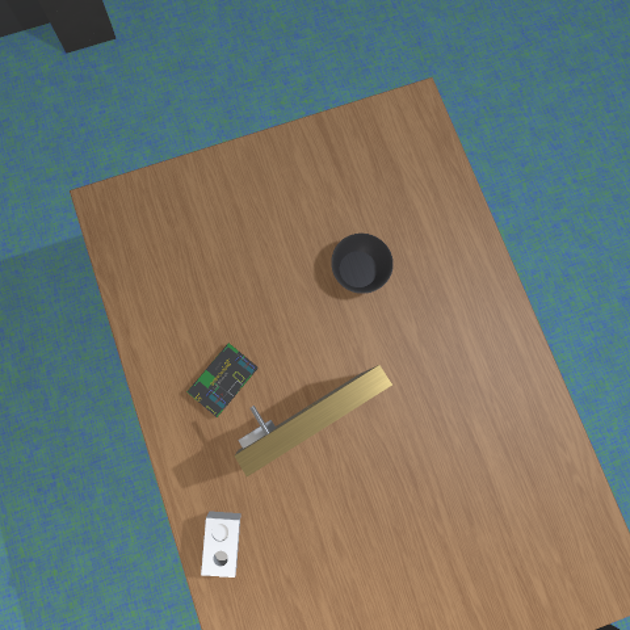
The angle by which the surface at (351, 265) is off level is 0 degrees.
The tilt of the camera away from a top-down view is 12 degrees.
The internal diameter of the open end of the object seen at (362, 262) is 87 millimetres.
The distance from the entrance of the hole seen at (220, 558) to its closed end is 30 millimetres.
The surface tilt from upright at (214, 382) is 90 degrees.
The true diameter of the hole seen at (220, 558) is 19 millimetres.
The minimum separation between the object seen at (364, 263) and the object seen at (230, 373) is 167 millimetres.
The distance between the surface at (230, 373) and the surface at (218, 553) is 240 millimetres.
